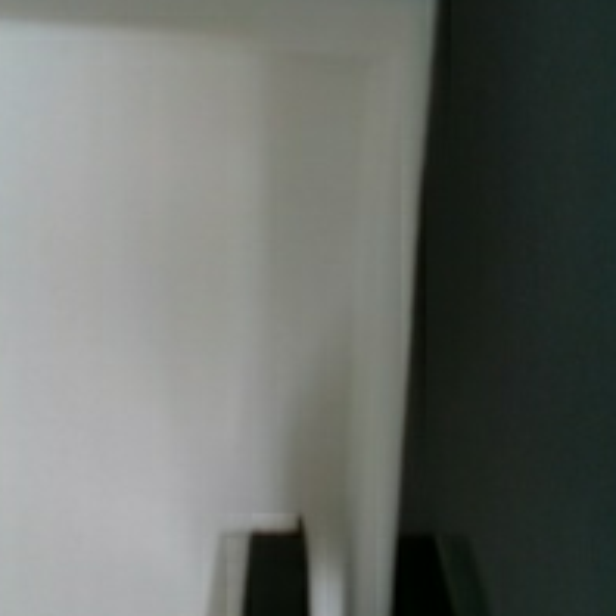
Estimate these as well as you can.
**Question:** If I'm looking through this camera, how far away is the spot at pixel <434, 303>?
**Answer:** 17.4 cm.

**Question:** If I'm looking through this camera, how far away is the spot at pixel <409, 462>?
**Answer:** 17.3 cm.

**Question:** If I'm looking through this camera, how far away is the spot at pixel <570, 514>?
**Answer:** 19.2 cm.

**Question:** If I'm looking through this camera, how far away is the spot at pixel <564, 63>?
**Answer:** 16.9 cm.

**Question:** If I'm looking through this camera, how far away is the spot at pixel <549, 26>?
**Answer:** 16.7 cm.

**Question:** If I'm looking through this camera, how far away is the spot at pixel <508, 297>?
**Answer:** 18.0 cm.

